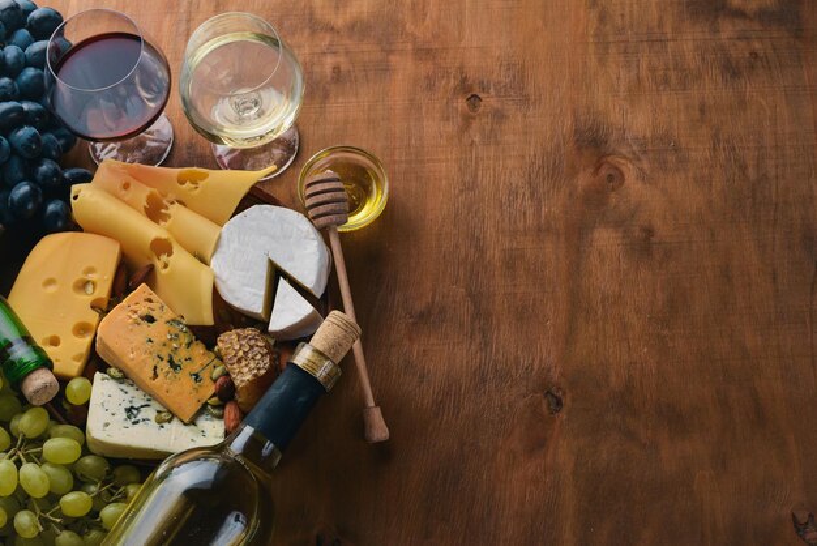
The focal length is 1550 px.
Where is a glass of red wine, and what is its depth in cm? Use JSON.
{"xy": [110, 86], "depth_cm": 100.1}
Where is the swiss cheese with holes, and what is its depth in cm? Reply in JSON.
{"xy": [195, 186], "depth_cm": 104.5}
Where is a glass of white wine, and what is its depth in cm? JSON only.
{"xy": [243, 92], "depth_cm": 104.3}
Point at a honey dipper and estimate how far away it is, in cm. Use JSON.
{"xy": [333, 217], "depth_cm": 103.7}
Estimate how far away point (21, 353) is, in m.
0.964
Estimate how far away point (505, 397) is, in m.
1.046
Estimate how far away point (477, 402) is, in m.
1.045
